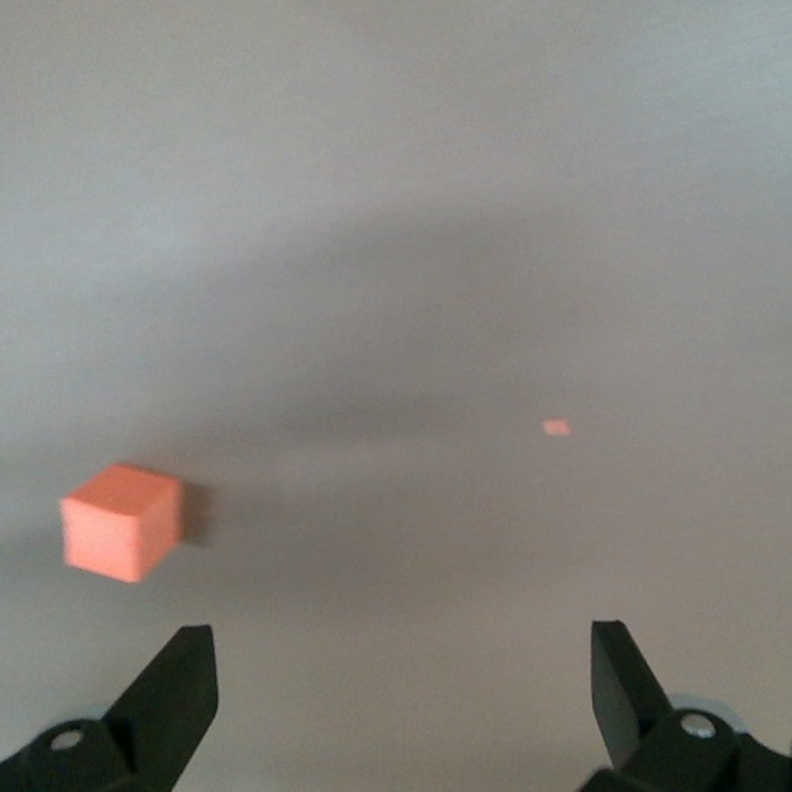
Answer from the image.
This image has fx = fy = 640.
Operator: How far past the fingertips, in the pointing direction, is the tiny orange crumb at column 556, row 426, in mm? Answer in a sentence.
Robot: Counting only the direction the gripper points, the tiny orange crumb at column 556, row 426 is ahead of the jaw tips by 291 millimetres.
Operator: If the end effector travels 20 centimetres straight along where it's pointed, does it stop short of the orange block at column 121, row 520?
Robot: yep
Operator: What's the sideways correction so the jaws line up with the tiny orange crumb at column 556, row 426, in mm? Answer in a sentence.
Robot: The lateral shift required before the jaws line up with the tiny orange crumb at column 556, row 426 is 92 millimetres right.
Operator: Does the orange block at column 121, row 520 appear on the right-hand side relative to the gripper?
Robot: nope
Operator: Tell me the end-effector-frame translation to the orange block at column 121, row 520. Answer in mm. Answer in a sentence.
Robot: The TCP reaches the orange block at column 121, row 520 after a tool-frame translation of 231 millimetres left, 68 millimetres down and 310 millimetres forward.
